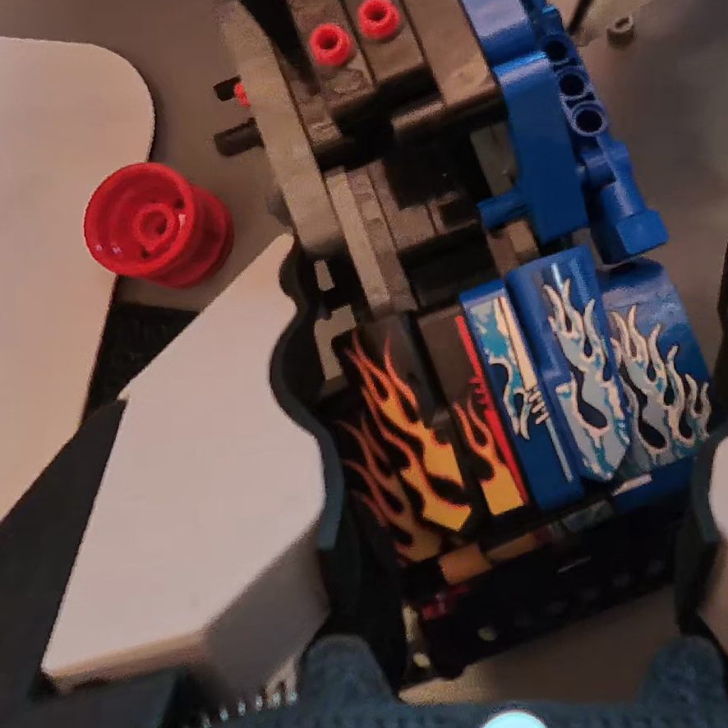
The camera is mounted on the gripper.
Of point (440,331) and the red wheel hub @ (154,223), which has the smaller depth? Point (440,331).
Which one is deeper in the image, point (338,581) or point (536,650)? Point (536,650).
How far is point (32,6) from where the picture was taken? In centimetres, please. 23.4 centimetres.
Checking: how far is point (633,549) from my camera right now? In centimetres, please. 12.9 centimetres.
Tell me how far into the scene point (325,629) sits, measured from the camera. In centimetres, please. 8.4 centimetres.
